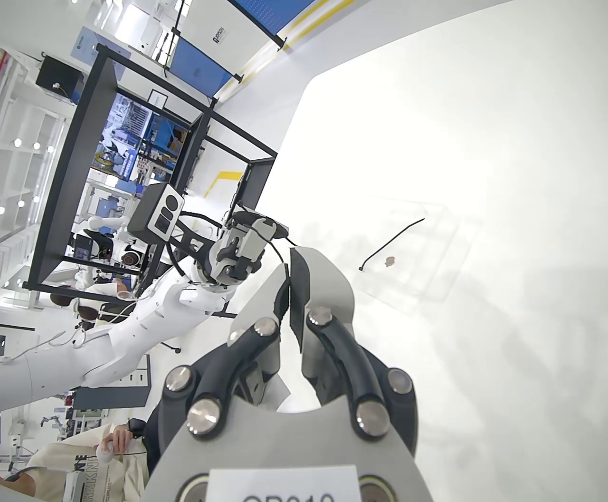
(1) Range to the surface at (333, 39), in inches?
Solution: Approximately 69.7 in
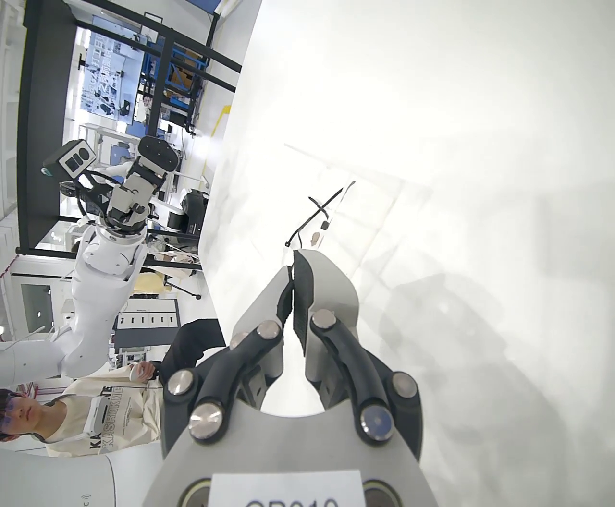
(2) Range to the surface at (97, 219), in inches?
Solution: Approximately 15.1 in
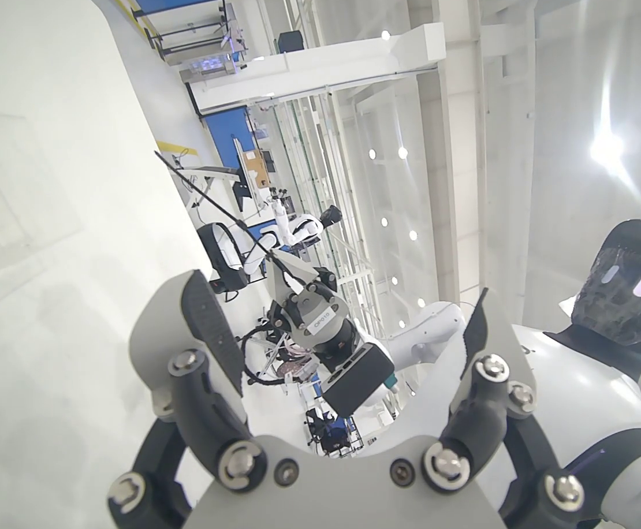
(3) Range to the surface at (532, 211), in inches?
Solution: Approximately 118.8 in
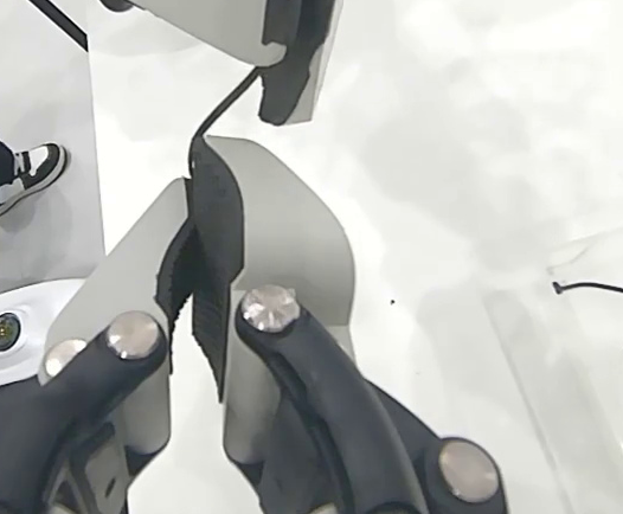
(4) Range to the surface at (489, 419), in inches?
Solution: Approximately 10.1 in
